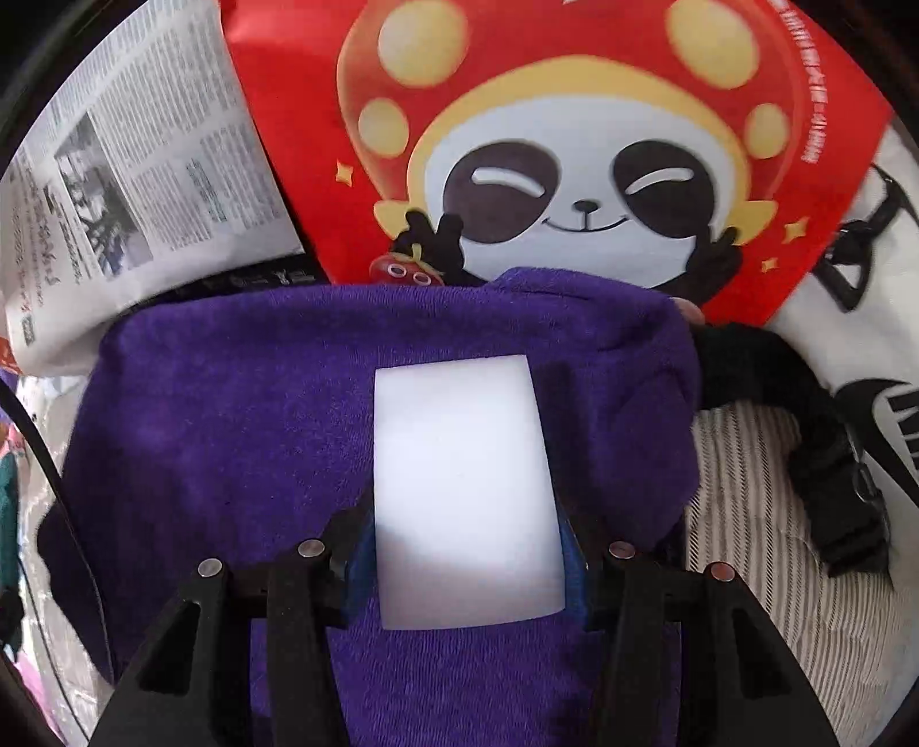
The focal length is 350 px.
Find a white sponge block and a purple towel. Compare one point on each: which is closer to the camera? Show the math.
White sponge block: at (462, 489), depth ≈ 9.5 cm
Purple towel: at (229, 402), depth ≈ 15.0 cm
Comparison: 9.5 < 15.0
Closer: white sponge block
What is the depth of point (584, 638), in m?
0.096
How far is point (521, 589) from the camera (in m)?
0.083
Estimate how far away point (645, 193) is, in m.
0.090
